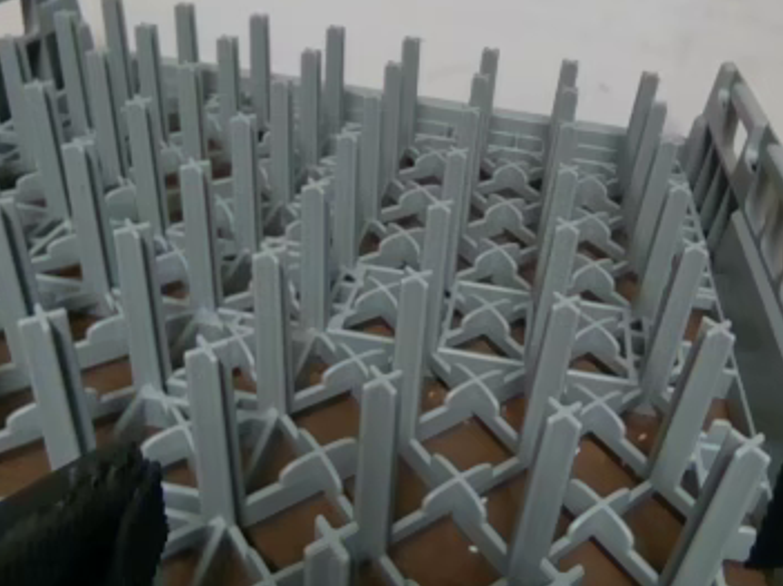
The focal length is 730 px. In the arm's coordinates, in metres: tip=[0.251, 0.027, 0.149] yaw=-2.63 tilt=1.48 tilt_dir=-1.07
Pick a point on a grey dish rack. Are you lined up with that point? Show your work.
Grey dish rack: pixel (246, 210)
Going straight down, the gripper lands: below the image
Gap right in the image ~ -0.096 m
Gap up in the image ~ 0.266 m
Image right, in the arm's axes = (cos(yaw), sin(yaw)) = (cos(-2.63), sin(-2.63)) = (-0.872, -0.490)
Image up, in the arm's axes = (-sin(yaw), cos(yaw)) = (0.490, -0.872)
Move = gap right * image right + gap up * image up = -0.096 * (-0.872, -0.490) + 0.266 * (0.490, -0.872) = (0.214, -0.185) m
New position = tip + move = (0.251, 0.027) + (0.214, -0.185) = (0.465, -0.158) m
Length of the move = sqrt(0.214**2 + (-0.185)**2) = 0.283 m
Lined up (within 0.02 m)? 0.283 >= 0.02, so no
